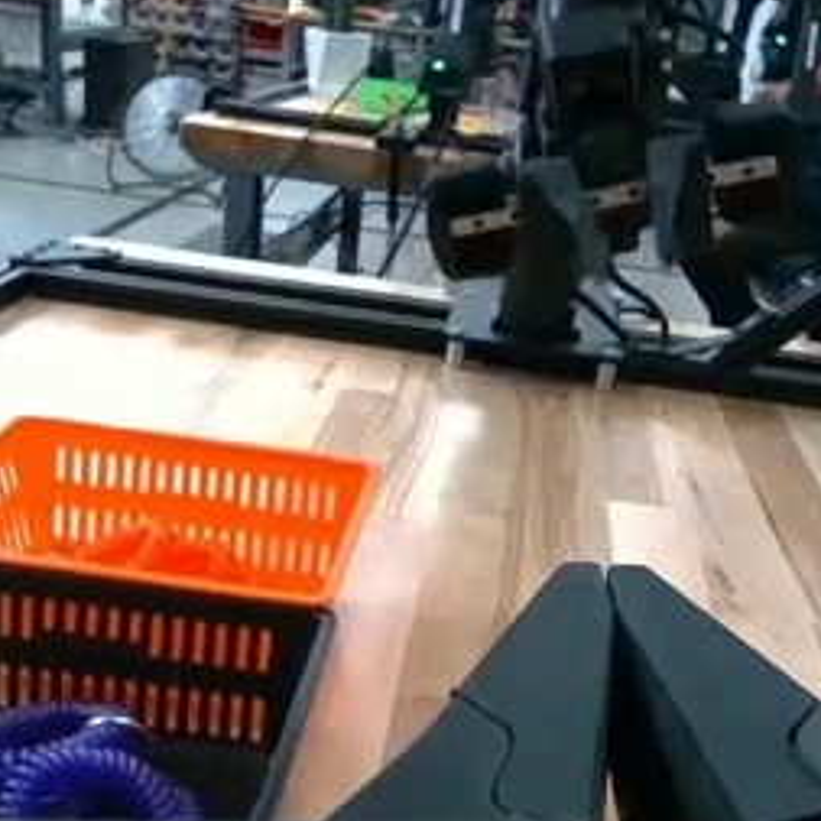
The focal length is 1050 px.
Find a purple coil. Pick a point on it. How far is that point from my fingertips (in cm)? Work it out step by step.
Where the fingertips would meet: pixel (622, 623), depth ≈ 11.0 cm
Purple coil: pixel (73, 783), depth ≈ 28.7 cm
Forward = object depth - fingertip depth = 28.7 - 11.0 = 17.7 cm
Right of the fingertips ≈ -13.4 cm
Down from the fingertips ≈ 7.5 cm
Distance = √(forward² + right² + down²) = √(17.7² + (-13.4)² + 7.5²) = 23.4 cm
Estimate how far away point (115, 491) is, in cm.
44.4
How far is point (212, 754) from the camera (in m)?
0.347
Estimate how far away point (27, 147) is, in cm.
390.7
